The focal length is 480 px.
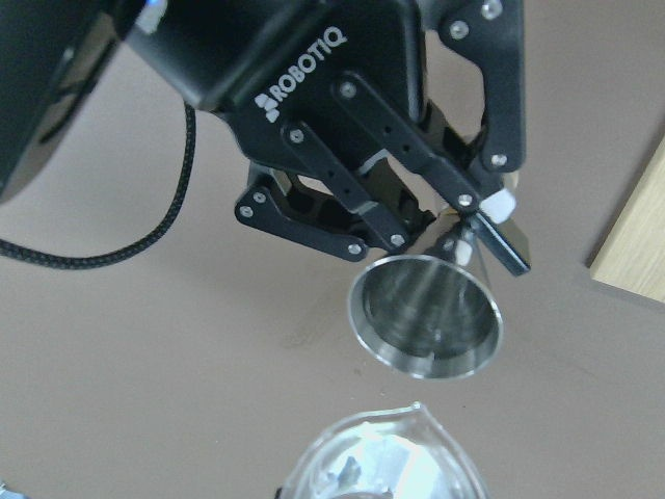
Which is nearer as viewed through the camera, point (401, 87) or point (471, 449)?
point (401, 87)

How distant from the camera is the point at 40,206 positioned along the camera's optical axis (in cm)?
66.0

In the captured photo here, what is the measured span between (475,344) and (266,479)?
0.72 meters

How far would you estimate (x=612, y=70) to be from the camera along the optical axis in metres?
0.38

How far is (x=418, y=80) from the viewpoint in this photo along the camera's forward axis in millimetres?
153

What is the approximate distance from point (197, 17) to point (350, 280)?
432 millimetres

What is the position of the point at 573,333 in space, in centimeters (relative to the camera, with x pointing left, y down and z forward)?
(-24.4, 8.7, 49.0)

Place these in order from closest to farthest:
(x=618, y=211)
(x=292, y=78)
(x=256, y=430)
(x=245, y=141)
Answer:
(x=292, y=78), (x=245, y=141), (x=618, y=211), (x=256, y=430)

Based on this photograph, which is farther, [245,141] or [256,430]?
[256,430]

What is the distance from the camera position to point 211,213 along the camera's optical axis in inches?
22.43

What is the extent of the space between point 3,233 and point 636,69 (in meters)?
0.81

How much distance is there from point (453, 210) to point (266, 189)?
74 mm

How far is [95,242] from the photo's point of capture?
2.149 ft

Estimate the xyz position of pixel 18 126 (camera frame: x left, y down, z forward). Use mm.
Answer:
(64, -24, 96)

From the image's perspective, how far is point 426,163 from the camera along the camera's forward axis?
16.4 cm

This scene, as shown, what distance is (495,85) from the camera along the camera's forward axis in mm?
147

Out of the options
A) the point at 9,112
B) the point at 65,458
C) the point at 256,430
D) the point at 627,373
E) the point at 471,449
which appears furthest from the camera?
the point at 65,458

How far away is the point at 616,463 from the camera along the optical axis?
1.783 ft

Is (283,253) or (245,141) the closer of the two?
(245,141)

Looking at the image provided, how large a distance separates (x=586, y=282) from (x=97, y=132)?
1.844 ft

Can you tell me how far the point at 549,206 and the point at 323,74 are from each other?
35.1 cm

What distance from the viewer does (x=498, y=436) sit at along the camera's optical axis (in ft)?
1.91

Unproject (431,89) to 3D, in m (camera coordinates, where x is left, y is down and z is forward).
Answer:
(-0.087, -0.141, 0.429)
